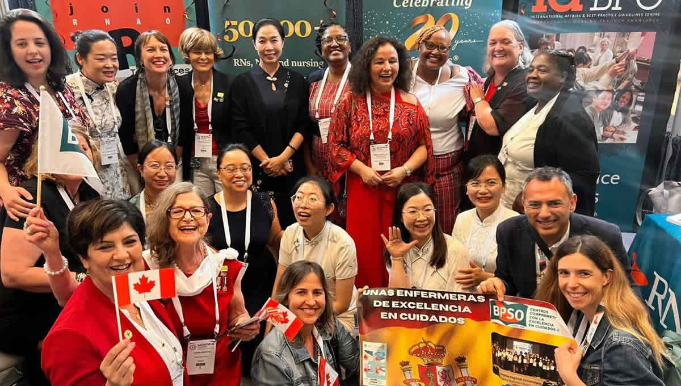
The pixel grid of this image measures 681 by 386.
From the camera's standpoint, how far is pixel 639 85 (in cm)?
488

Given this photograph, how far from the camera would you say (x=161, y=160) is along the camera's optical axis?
10.2ft

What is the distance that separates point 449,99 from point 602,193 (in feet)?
8.74

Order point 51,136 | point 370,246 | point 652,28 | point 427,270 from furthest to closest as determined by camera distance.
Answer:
1. point 652,28
2. point 370,246
3. point 427,270
4. point 51,136

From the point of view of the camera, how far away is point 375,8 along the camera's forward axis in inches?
190

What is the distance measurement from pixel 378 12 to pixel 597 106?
2.47 meters

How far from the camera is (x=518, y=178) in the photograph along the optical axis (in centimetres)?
320

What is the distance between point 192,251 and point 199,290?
20 cm

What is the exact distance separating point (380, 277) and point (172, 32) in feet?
11.2

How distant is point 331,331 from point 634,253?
250 cm

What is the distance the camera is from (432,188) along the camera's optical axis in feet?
11.7

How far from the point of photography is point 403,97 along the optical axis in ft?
11.1

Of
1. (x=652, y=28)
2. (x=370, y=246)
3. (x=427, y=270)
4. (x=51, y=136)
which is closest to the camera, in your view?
(x=51, y=136)

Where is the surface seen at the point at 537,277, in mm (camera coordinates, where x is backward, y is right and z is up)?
(-2488, 1020, -439)

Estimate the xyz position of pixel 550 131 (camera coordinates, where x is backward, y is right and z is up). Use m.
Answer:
(-3.02, 1.32, 0.38)

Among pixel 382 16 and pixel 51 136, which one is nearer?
pixel 51 136

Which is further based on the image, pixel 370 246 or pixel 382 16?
pixel 382 16

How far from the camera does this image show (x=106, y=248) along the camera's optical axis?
182 centimetres

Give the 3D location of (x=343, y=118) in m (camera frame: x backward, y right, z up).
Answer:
(-3.41, 0.02, 0.52)

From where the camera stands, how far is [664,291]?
9.95 ft

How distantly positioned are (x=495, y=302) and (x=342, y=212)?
197 centimetres

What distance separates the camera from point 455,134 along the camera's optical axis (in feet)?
12.0

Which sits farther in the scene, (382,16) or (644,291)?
(382,16)
